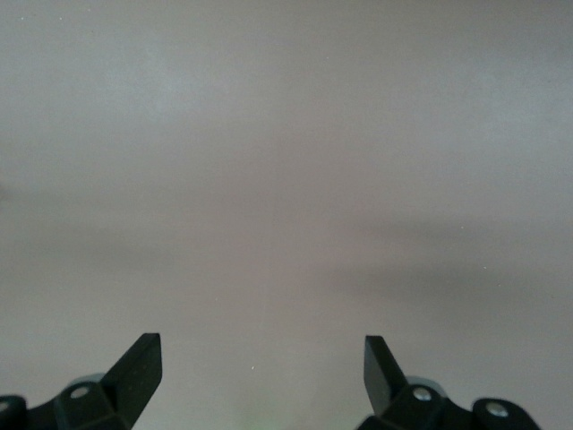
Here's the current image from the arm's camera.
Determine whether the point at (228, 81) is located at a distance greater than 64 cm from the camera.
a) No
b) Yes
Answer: a)
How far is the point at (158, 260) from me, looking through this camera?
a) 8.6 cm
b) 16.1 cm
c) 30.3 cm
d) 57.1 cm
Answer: d)
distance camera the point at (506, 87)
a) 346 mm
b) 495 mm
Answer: b)
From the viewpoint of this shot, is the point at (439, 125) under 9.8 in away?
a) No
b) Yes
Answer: a)
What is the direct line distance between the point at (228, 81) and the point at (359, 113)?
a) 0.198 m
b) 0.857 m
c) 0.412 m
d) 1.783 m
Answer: a)
